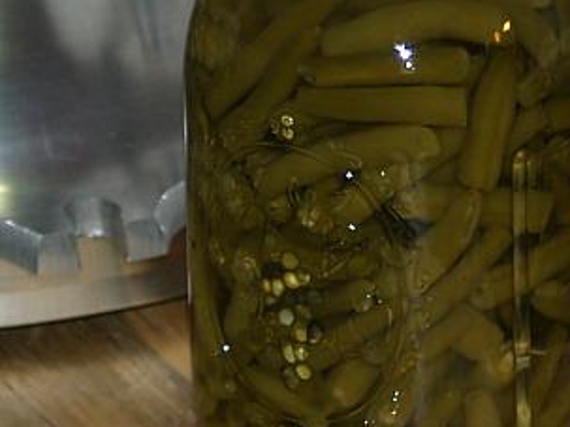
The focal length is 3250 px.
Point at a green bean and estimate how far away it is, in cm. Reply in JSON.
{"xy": [382, 104], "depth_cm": 77.0}
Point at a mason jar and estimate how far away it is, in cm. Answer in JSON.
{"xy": [395, 179], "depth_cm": 77.6}
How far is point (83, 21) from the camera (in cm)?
97.4
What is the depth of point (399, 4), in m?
0.767
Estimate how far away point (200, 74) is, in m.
0.798
